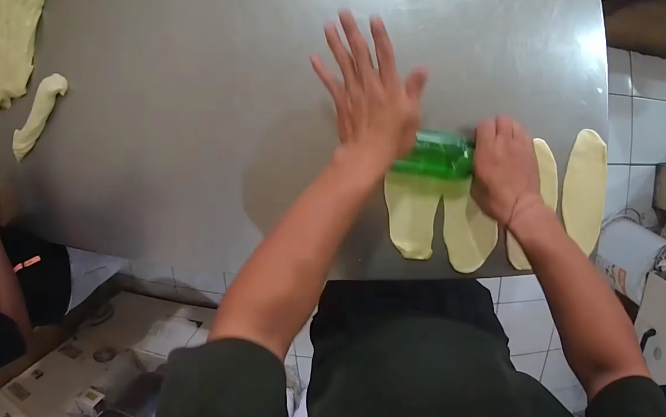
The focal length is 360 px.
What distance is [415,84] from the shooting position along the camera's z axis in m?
0.383

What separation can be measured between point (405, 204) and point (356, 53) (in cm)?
21.9

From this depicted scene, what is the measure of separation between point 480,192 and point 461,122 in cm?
11.8

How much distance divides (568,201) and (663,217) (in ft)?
4.393

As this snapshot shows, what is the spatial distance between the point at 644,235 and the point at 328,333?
3.988ft

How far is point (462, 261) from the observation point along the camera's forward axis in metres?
0.495

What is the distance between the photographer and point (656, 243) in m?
0.884

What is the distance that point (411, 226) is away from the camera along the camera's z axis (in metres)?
0.490

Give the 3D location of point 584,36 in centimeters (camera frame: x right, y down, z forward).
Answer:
(36.8, -25.1, 38.4)

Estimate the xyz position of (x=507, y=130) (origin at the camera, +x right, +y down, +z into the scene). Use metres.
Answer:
(0.214, -0.094, 0.393)

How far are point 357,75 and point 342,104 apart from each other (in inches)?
1.52

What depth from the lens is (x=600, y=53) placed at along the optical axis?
383 mm

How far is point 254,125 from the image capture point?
51.8 centimetres

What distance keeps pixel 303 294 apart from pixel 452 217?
250 mm

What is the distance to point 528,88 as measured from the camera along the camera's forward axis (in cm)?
42.4

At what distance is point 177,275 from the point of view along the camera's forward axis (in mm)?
1212

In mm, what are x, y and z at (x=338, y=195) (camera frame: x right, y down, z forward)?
(6, -14, 370)

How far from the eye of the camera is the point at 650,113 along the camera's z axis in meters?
1.045
